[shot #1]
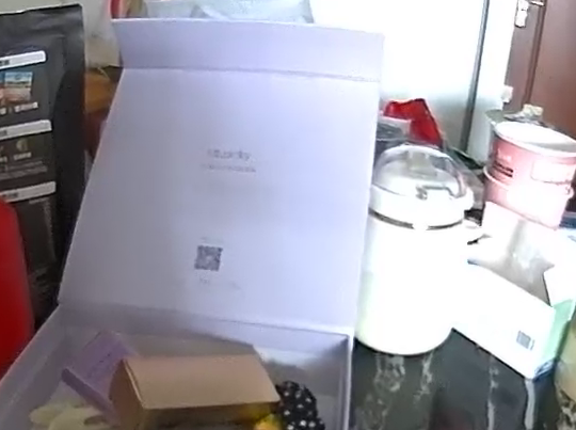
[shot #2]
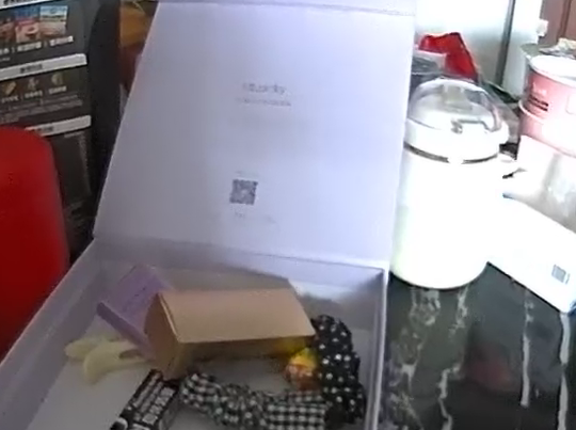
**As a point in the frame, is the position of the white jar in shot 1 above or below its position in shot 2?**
below

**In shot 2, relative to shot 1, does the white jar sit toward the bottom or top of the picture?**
top

